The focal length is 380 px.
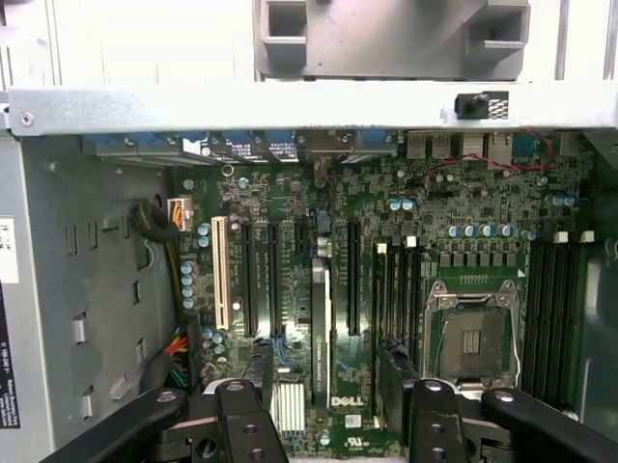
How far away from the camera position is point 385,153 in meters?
0.189

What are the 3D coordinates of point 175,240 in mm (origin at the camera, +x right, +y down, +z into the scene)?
(-101, 4, 289)

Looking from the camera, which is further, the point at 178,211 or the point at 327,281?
the point at 178,211

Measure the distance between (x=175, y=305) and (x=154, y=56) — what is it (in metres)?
0.199

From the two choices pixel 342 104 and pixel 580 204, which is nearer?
pixel 342 104

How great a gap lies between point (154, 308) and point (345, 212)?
0.155 meters

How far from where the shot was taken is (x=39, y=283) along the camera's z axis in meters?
0.153

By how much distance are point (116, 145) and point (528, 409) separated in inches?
7.37

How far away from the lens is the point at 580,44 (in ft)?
0.973

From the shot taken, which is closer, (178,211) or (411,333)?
(178,211)

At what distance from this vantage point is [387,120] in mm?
139

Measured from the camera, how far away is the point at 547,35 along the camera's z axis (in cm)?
29.6

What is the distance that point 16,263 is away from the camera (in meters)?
0.149

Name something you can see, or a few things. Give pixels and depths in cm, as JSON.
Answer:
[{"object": "gpu", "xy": [319, 327], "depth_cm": 23.0}, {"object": "empty CPU socket", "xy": [473, 339], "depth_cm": 30.5}]

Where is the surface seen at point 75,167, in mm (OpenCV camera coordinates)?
(-109, -32, 176)

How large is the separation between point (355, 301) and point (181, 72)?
22.8cm

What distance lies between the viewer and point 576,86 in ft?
0.450

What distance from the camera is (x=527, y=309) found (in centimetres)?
30.2
